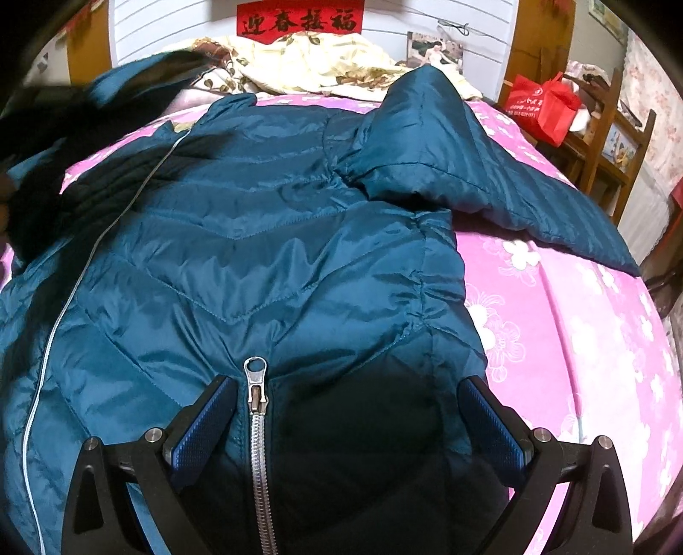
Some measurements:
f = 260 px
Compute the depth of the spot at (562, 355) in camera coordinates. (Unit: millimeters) 134 mm
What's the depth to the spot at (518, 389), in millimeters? 123 mm
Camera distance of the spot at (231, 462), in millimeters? 84 mm
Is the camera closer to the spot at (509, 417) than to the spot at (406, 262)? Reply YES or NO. YES
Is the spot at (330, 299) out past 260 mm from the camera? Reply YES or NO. NO
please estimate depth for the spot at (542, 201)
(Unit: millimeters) 197 mm
